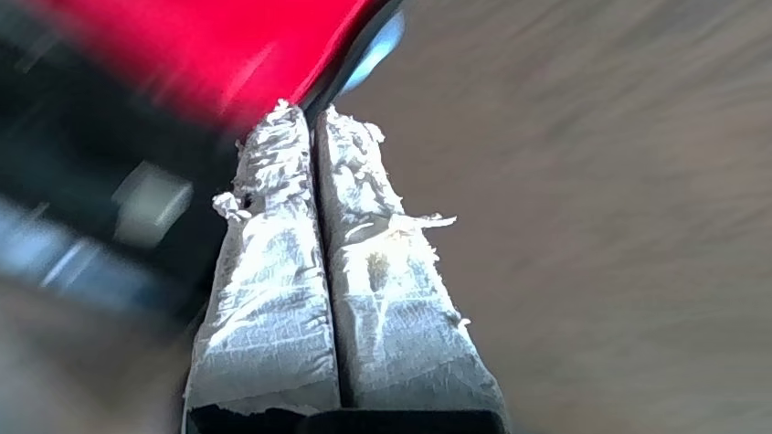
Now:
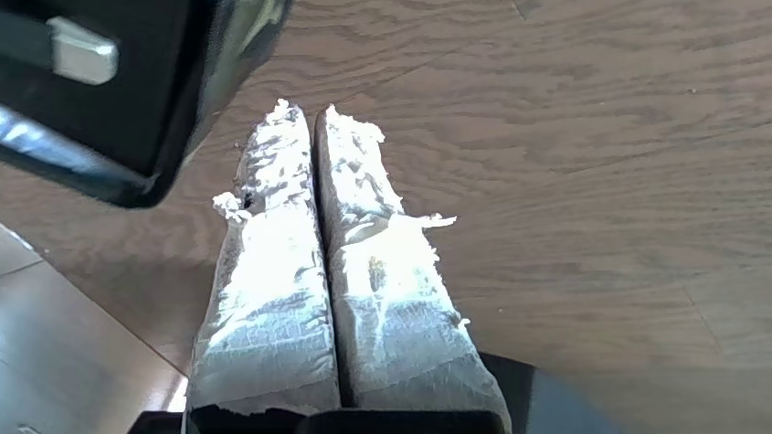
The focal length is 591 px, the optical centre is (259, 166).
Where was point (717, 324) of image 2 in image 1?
[687, 419]
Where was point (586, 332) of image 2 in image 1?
[573, 428]
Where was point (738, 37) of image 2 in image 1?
[683, 185]
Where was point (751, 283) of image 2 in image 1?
[712, 382]
